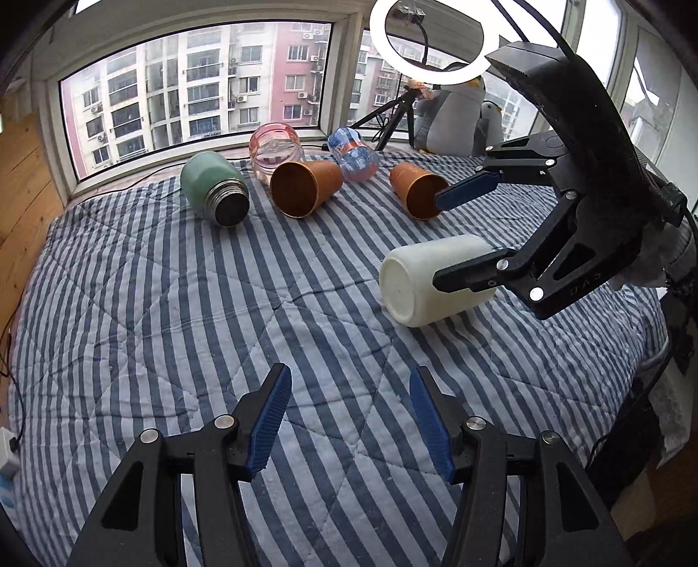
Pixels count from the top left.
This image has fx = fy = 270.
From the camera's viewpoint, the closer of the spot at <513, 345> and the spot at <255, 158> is the spot at <513, 345>.
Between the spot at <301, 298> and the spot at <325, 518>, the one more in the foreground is the spot at <325, 518>.
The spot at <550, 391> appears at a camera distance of 0.21 meters.
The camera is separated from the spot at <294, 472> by 0.15 meters.
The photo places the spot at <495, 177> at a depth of 0.17 meters.
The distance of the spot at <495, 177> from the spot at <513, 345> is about 0.18 meters.
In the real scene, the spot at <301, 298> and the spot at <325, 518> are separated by 0.19 meters, point to point.
